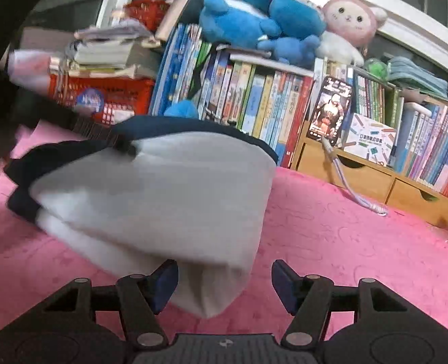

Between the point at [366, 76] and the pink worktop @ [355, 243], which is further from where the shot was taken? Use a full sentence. Comparing the point at [366, 76] and the pink worktop @ [355, 243], the more distant object is the point at [366, 76].
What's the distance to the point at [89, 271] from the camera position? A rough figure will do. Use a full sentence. The distance from the camera to the point at [89, 271] is 15 centimeters.
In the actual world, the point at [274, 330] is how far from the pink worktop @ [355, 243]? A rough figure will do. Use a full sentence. The 3D distance between the point at [274, 330] and the pink worktop @ [355, 243] comes to 21 centimeters.
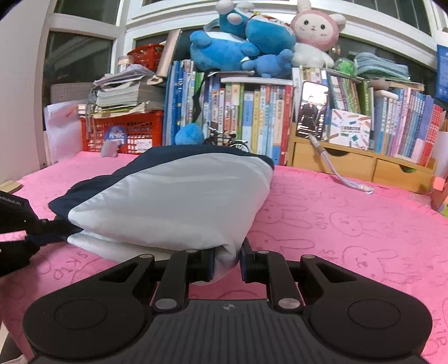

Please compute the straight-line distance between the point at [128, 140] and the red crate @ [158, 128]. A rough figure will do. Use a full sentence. Going straight from the point at [128, 140] to the red crate @ [158, 128] covers 12 centimeters.
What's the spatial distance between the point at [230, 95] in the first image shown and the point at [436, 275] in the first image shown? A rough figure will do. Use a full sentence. The estimated distance from the point at [436, 275] in the first image shown to the point at [230, 95] in the first image shown is 55 centimeters.
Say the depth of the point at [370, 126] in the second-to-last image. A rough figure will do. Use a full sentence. Along the camera's viewing axis, the point at [370, 126] in the second-to-last image is 50 centimeters out.
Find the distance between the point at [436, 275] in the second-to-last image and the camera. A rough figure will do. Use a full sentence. The point at [436, 275] in the second-to-last image sits 26 centimeters from the camera.
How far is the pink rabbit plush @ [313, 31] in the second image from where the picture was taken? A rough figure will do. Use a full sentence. The distance from the camera to the pink rabbit plush @ [313, 31] in the second image is 45 centimeters.
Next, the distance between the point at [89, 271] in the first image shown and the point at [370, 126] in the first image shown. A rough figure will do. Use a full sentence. The point at [89, 271] in the first image shown and the point at [370, 126] in the first image shown are 58 centimeters apart.
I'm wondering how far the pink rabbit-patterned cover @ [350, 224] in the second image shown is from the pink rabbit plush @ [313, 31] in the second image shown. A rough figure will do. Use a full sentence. The actual distance between the pink rabbit plush @ [313, 31] in the second image shown and the pink rabbit-patterned cover @ [350, 224] in the second image shown is close to 56 centimeters.
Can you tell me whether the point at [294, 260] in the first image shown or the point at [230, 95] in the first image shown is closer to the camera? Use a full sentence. Measured from the camera, the closer of the point at [294, 260] in the first image shown and the point at [230, 95] in the first image shown is the point at [294, 260] in the first image shown.
